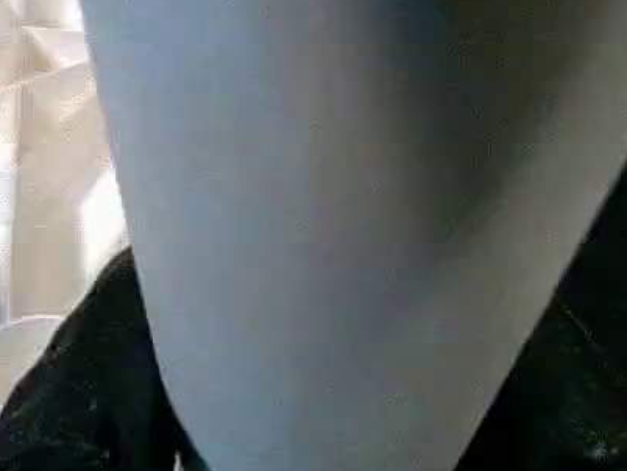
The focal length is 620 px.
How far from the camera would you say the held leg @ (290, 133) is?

Around 45 mm.

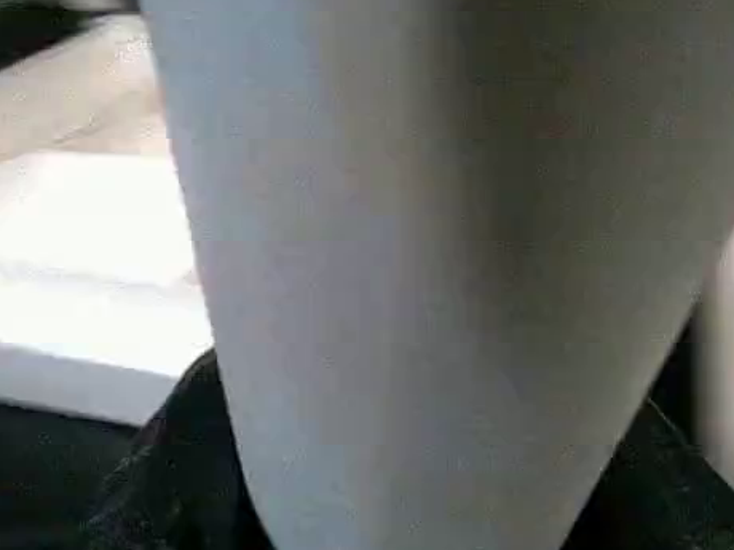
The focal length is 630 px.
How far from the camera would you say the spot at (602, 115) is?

Around 40 mm.

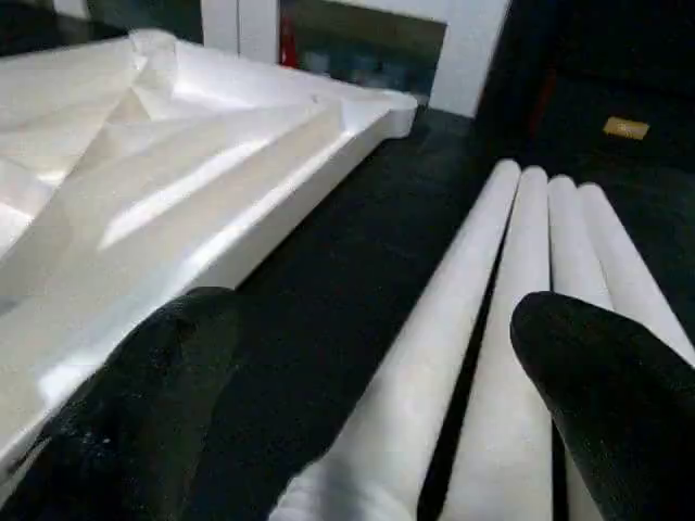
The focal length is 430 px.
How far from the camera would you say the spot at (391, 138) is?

Around 479 mm.

